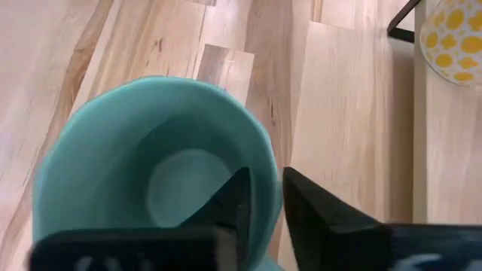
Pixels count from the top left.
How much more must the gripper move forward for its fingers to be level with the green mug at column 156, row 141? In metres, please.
Estimated 0.04 m.
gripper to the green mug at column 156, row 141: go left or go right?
Left!
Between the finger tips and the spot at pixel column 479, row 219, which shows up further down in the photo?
In the photo, the spot at pixel column 479, row 219 appears further down.
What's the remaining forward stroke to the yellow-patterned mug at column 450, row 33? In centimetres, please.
7 cm ahead.
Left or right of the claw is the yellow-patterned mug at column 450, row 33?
The answer is right.
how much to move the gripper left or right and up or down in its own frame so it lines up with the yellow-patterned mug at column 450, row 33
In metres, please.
You'd move 0.12 m right and 0.06 m up.
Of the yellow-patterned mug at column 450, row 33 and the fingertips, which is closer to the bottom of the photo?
The fingertips are closer to the bottom edge than the yellow-patterned mug at column 450, row 33.
